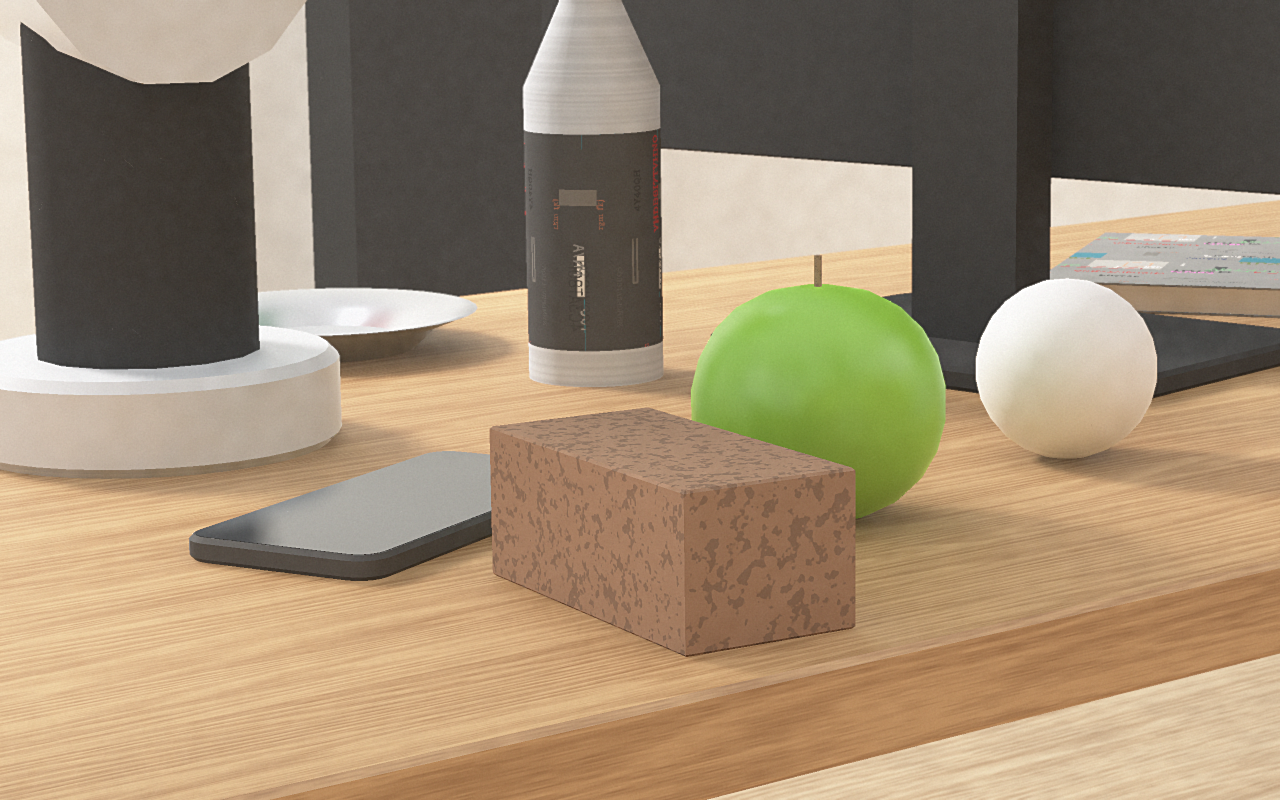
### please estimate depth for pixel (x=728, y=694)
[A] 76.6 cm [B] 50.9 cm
[A] 76.6 cm

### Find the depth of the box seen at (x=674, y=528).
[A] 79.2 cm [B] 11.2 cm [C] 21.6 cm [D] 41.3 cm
[A] 79.2 cm

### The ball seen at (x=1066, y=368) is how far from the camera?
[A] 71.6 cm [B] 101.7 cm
[B] 101.7 cm

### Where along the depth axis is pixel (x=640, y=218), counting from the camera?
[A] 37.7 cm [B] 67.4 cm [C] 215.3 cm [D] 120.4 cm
[D] 120.4 cm

